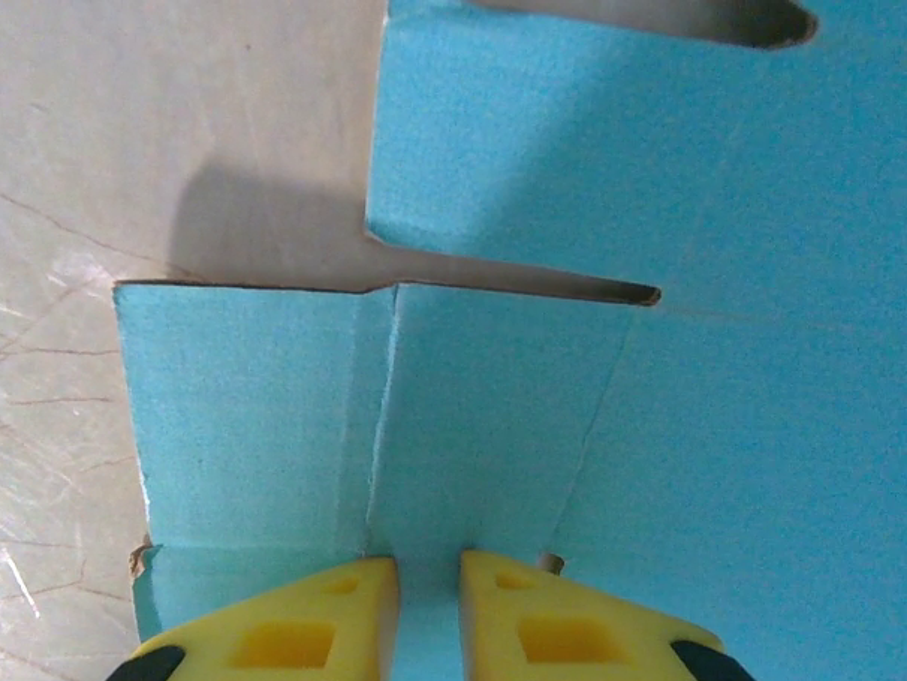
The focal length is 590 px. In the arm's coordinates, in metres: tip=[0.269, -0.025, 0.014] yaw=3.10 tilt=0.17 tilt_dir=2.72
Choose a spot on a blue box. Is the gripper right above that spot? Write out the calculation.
Blue box: pixel (548, 406)
Where the gripper would land: (424, 583)
Offset right in the picture ≈ 0.016 m
Offset up in the picture ≈ 0.034 m
Picture right, in the arm's axes = (cos(yaw), sin(yaw)) = (cos(3.10), sin(3.10)) = (-0.999, 0.042)
Picture up, in the arm's axes = (-sin(yaw), cos(yaw)) = (-0.042, -0.999)
Move = offset right * picture right + offset up * picture up = 0.016 * (-0.999, 0.042) + 0.034 * (-0.042, -0.999) = (-0.017, -0.033) m
Target = tip + move = (0.269, -0.025) + (-0.017, -0.033) = (0.252, -0.058) m
Length of the move = sqrt((-0.017)^2 + (-0.033)^2) = 0.037 m
Lined up (within 0.02 m)? 0.037 >= 0.02, so no
